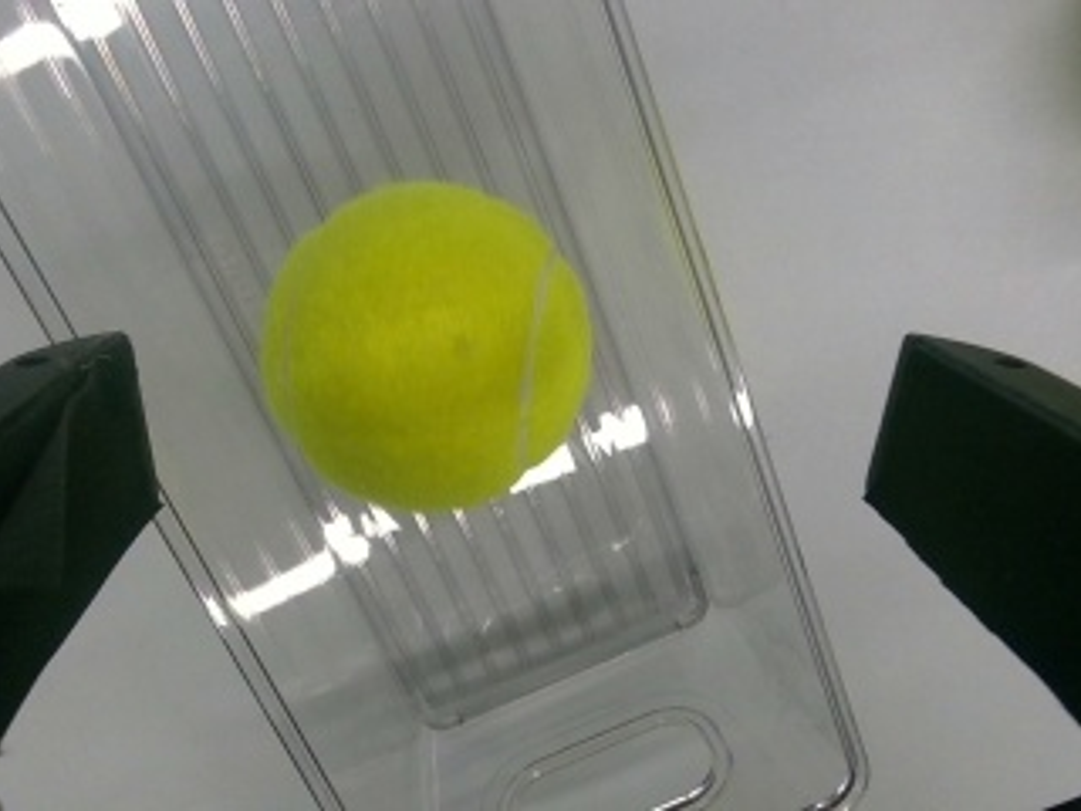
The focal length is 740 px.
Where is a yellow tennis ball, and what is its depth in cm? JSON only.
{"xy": [430, 349], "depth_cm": 12.3}
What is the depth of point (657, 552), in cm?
21.0
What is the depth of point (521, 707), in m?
0.218
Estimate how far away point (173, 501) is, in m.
0.193
